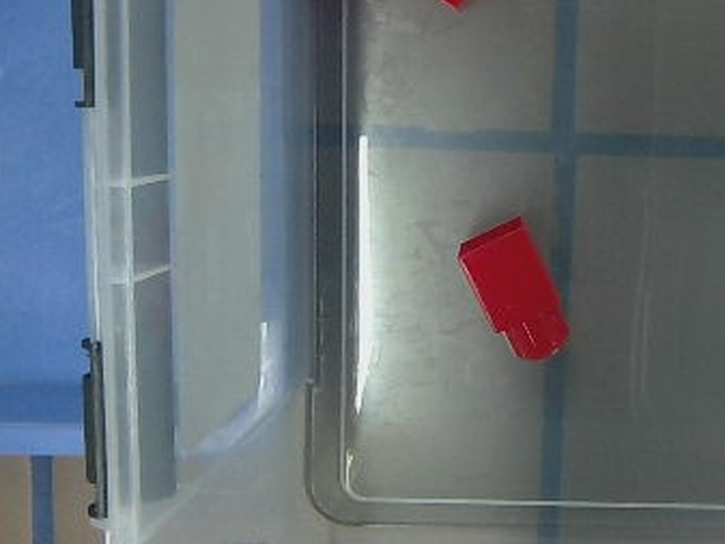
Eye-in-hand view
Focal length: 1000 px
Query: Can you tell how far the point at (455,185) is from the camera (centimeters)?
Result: Depth: 43.3 centimeters.
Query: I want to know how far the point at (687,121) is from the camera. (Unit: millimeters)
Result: Maybe 412 millimeters.
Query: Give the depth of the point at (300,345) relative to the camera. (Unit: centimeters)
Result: Estimated at 44.2 centimeters.
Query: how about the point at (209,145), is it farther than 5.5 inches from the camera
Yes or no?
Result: yes
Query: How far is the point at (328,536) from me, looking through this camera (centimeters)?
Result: Its depth is about 47.2 centimeters.
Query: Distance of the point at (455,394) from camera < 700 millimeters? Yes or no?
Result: yes
